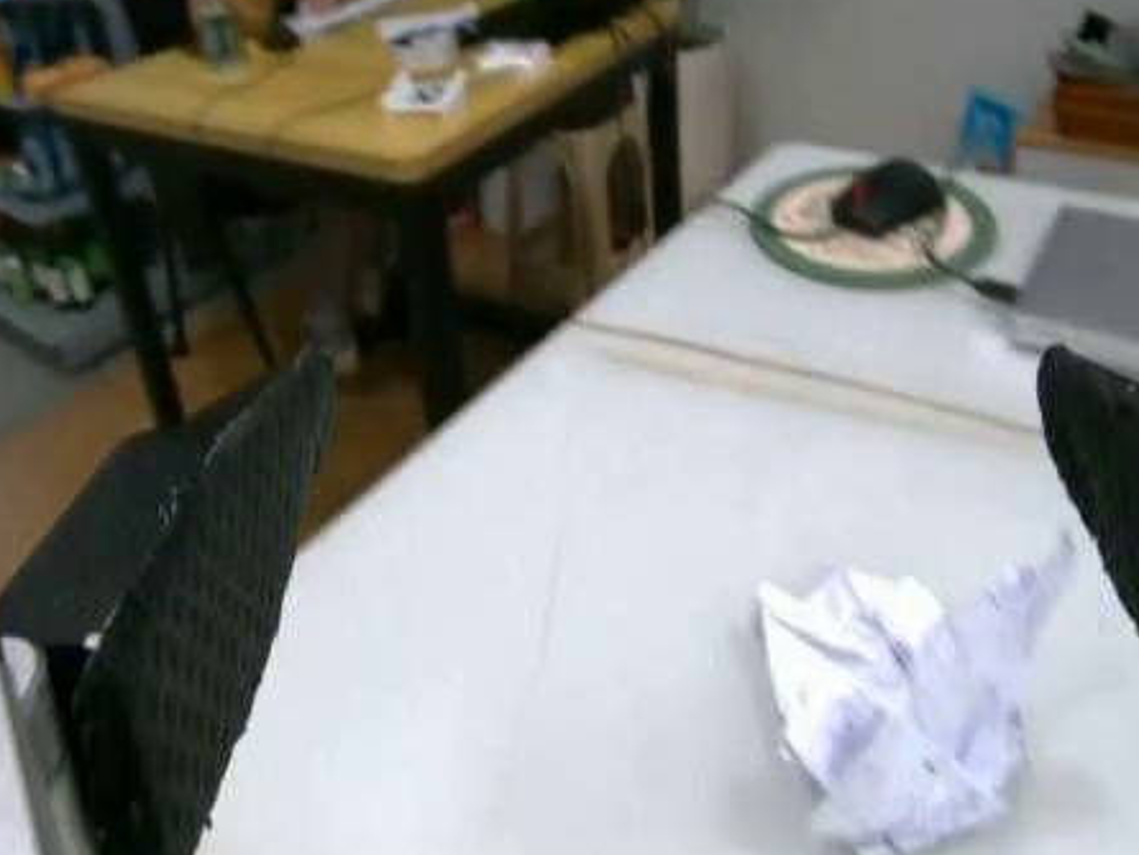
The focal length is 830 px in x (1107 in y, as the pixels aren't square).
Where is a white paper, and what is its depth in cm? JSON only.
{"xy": [932, 779], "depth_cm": 34.3}
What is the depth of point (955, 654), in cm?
33.1
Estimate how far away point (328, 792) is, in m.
0.392
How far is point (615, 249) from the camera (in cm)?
231.5
